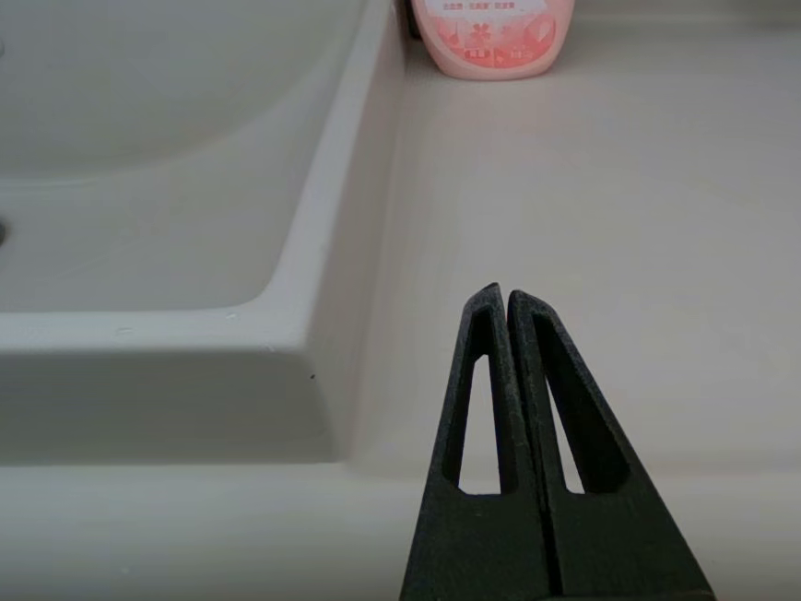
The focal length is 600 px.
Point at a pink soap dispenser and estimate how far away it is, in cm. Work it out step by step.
Location: (488, 36)
Opposite edges: (423, 40), (564, 40)
Size in pixels = 564 - 423 = 141 px
Real size ≈ 9.3 cm
Depth = focal length × real size / size in pixels = 600 × 9.3 / 141 = 39.6 cm
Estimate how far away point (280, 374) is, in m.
0.17
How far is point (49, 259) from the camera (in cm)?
36.8
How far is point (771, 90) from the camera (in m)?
0.38
